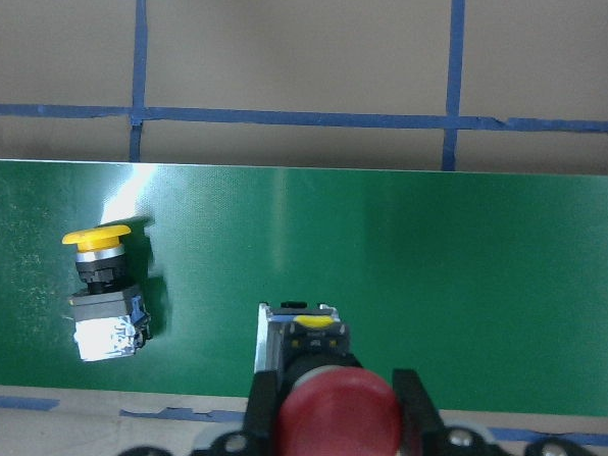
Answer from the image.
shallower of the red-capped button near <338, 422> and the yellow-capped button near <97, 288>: The red-capped button
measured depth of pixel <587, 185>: 29.3 cm
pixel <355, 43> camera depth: 36.1 cm
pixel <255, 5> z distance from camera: 36.2 cm
